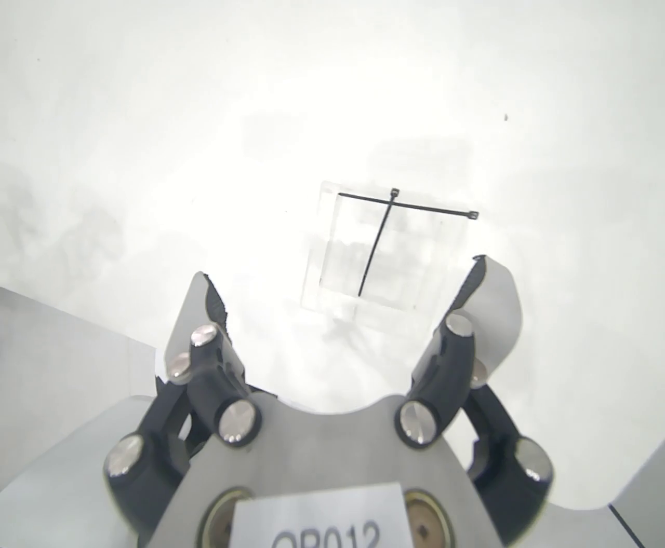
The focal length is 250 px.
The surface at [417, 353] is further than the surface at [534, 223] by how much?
0.037 m
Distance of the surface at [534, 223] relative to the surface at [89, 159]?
0.401 m
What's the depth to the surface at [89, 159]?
0.233 m
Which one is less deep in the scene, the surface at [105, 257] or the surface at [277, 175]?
the surface at [277, 175]
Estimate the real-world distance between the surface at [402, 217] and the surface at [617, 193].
0.128 m
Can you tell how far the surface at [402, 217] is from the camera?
0.179 m
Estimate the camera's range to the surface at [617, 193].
0.146 m
